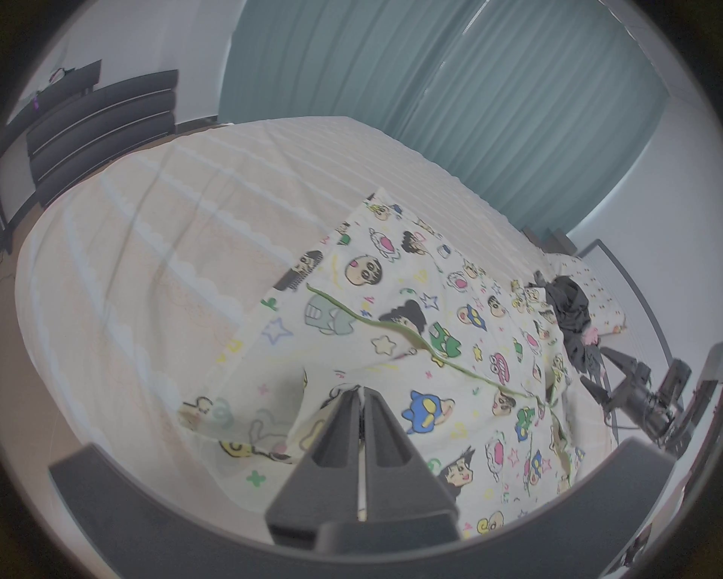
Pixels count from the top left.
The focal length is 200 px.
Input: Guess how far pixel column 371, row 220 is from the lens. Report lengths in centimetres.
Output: 28.8 cm.
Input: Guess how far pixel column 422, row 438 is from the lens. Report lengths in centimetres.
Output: 13.0 cm.
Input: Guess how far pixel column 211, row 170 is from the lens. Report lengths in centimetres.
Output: 21.8 cm.
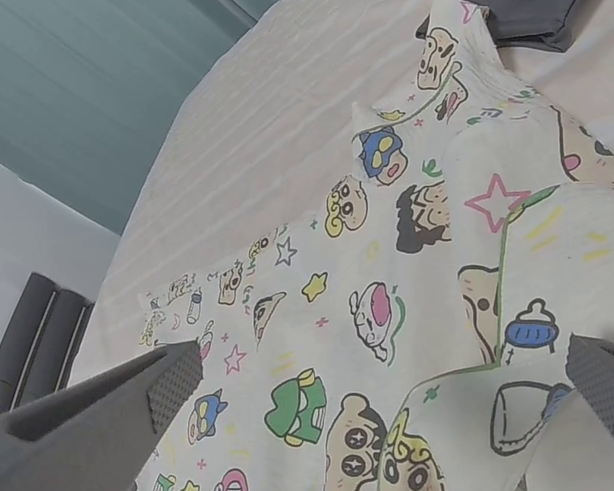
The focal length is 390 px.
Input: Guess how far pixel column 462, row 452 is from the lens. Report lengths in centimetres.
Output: 12.2 cm.
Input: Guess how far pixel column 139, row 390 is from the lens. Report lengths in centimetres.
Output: 7.9 cm.
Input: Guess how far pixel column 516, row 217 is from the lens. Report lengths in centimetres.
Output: 14.2 cm.
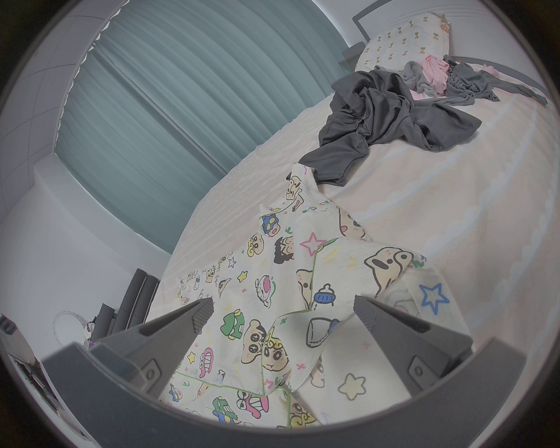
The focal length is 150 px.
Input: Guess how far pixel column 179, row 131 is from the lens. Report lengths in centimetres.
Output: 106.2 cm.
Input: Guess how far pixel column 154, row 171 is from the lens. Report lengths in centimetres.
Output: 124.7 cm.
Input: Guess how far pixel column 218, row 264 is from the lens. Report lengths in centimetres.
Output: 32.4 cm.
